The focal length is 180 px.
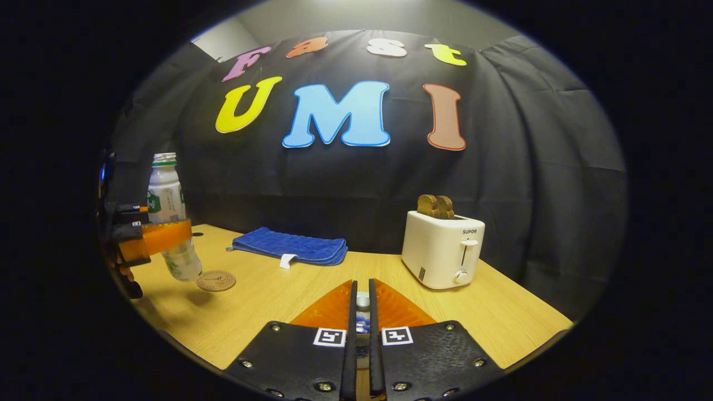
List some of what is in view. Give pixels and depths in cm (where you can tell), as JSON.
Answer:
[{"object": "wooden table", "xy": [311, 289], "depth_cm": 30.1}, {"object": "bottle", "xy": [168, 218]}, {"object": "white toaster", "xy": [442, 247], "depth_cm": 29.0}, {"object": "folded blue cloth", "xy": [289, 247], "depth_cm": 46.6}, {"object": "teapot lid", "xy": [362, 303]}, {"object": "round coaster", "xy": [215, 280]}]

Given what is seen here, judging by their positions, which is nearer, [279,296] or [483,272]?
[279,296]

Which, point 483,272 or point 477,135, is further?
point 477,135

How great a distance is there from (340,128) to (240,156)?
38.8 cm

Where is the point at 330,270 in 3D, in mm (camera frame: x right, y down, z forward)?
(-67, 180, 399)

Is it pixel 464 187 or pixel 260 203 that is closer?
pixel 464 187

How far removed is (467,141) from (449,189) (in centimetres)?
21.0

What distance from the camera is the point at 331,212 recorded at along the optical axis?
55.7 centimetres

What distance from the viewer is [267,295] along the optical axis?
250 millimetres

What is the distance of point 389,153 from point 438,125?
214 millimetres

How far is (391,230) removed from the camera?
551mm

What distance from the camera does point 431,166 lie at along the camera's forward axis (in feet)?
1.681

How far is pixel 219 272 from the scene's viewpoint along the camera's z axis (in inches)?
10.78

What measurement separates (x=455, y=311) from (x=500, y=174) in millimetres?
544

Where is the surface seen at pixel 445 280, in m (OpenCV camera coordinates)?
(0.169, 0.165, 0.286)

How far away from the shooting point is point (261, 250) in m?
0.430

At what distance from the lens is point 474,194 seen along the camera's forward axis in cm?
51.0

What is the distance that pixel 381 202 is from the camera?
1.765ft
